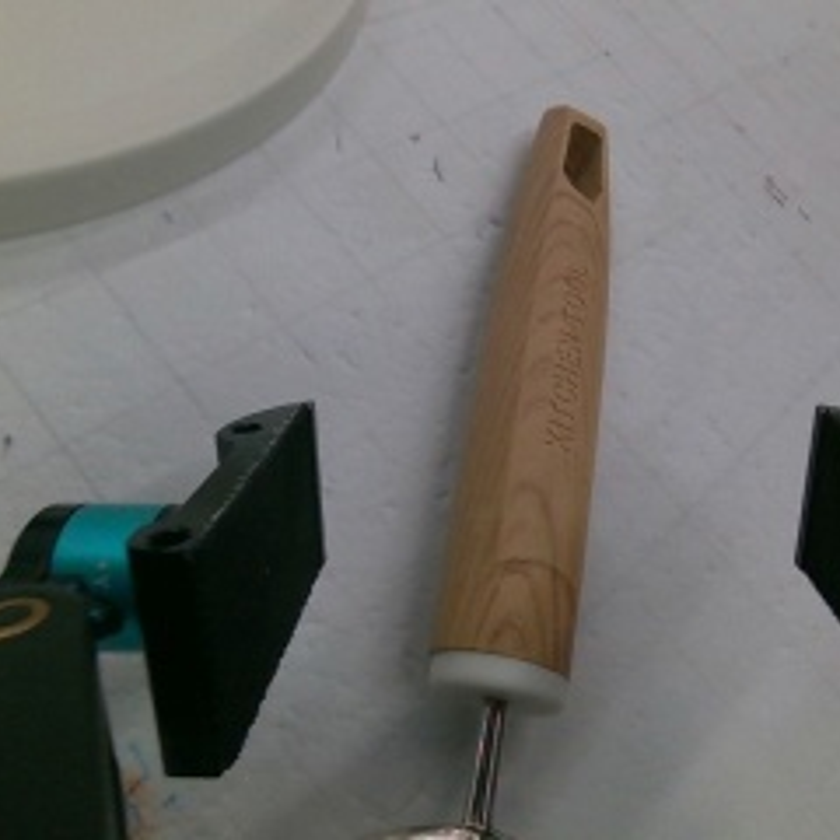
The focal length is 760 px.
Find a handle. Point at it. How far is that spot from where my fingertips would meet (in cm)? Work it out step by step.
Where the fingertips would meet: pixel (555, 470), depth: about 11.4 cm
Handle: pixel (519, 533), depth: about 10.9 cm
Forward = object depth - fingertip depth = 10.9 - 11.4 = -0.5 cm
Right of the fingertips: about -0.5 cm
Down from the fingertips: about 0.9 cm
Total distance = sqrt(forward^2 + right^2 + down^2) = sqrt((-0.5)^2 + (-0.5)^2 + 0.9^2) = 1.1 cm
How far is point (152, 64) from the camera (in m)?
0.132
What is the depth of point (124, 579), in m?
0.071
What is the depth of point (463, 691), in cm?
10.3
